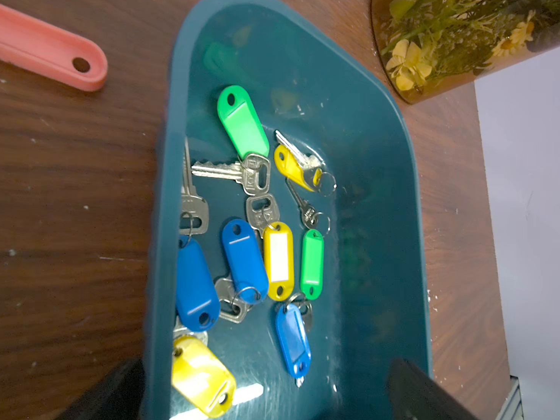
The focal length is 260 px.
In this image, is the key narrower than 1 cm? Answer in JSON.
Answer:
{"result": false}
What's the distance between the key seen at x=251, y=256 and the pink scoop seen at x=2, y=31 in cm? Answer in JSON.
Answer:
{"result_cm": 14.3}
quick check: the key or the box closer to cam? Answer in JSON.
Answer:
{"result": "key"}
